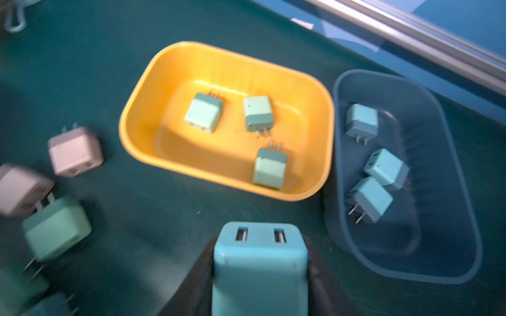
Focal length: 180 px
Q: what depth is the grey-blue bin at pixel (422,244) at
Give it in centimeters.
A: The camera is 24.1cm from the grey-blue bin at pixel (422,244).
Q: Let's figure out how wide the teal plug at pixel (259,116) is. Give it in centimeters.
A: About 4.2cm across.
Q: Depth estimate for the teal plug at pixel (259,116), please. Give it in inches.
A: Close to 10.4in.
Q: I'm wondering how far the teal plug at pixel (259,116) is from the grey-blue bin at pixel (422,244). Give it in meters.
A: Around 0.278m, point to point.
